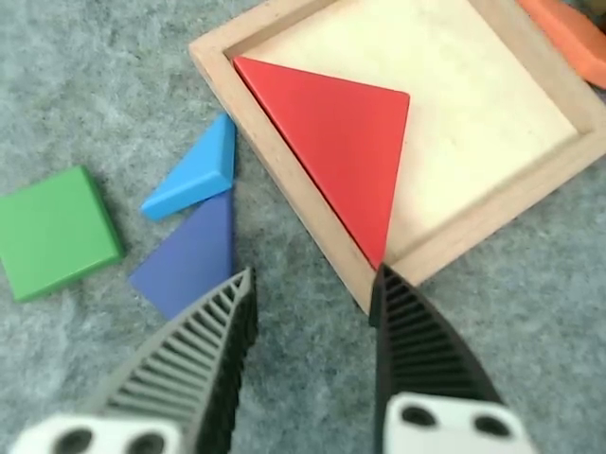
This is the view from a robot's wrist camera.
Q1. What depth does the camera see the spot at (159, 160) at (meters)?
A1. 0.163

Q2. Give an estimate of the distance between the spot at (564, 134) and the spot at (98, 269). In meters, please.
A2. 0.190

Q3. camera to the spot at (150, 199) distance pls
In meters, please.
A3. 0.152

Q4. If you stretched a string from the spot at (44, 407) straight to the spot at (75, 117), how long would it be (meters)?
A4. 0.103

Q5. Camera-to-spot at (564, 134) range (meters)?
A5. 0.180

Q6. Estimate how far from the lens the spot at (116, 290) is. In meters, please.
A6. 0.151

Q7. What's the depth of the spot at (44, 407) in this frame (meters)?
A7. 0.144

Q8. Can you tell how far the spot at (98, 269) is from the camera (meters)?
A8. 0.149

